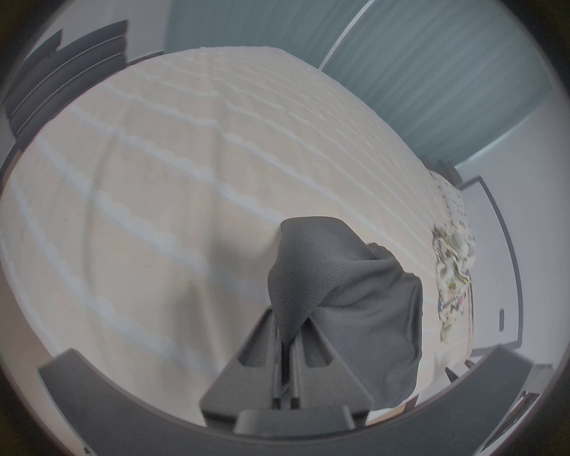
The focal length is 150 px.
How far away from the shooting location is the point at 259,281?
0.439ft

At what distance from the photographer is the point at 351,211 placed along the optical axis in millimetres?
226

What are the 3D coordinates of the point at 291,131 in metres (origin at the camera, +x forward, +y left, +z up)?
(0.237, -0.012, 0.165)

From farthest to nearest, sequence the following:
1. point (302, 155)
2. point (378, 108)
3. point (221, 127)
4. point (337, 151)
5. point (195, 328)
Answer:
point (378, 108) → point (337, 151) → point (302, 155) → point (221, 127) → point (195, 328)

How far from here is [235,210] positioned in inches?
5.82

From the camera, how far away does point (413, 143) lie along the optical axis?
44.19 inches

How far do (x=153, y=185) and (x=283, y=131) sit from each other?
0.203 metres

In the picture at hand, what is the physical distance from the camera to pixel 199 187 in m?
0.138

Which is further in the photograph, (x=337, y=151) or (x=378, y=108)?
(x=378, y=108)

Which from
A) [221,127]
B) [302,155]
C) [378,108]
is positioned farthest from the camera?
[378,108]

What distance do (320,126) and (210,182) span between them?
0.276m

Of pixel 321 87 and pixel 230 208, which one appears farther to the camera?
pixel 321 87

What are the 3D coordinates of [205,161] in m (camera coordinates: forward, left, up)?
(0.150, 0.086, 0.073)

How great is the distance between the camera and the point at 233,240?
0.137 meters

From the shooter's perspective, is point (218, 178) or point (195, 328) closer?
point (195, 328)

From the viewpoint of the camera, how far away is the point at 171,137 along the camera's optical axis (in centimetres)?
14.2

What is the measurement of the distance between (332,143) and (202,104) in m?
0.247

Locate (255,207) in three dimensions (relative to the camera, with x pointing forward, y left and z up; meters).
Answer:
(0.159, 0.030, 0.021)

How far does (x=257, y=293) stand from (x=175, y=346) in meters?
0.081

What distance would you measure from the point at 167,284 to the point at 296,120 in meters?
0.318

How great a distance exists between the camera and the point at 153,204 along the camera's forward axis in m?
0.113

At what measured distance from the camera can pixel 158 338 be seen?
80 mm

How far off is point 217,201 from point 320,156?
18.9 centimetres
